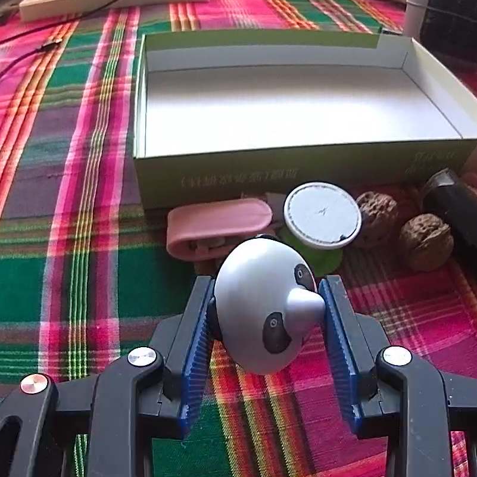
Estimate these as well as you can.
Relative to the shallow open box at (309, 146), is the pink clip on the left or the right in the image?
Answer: Left.
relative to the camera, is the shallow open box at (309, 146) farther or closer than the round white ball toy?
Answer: Farther.
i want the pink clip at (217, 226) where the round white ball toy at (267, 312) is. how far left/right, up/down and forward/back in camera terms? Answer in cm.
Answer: 2.2 cm right / 1.9 cm down / 5.6 cm back.
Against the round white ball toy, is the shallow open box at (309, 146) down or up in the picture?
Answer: Up.
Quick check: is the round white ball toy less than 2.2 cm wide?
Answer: No.
